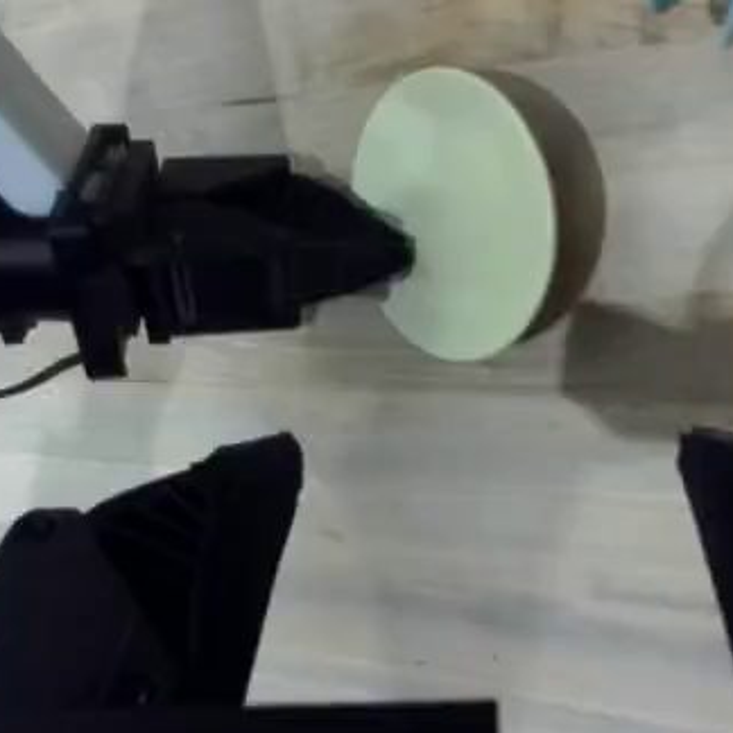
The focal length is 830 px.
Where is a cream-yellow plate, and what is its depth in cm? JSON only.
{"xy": [453, 173], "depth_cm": 33.5}
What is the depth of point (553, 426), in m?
0.357
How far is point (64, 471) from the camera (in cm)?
48.8
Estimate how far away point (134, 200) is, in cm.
28.7
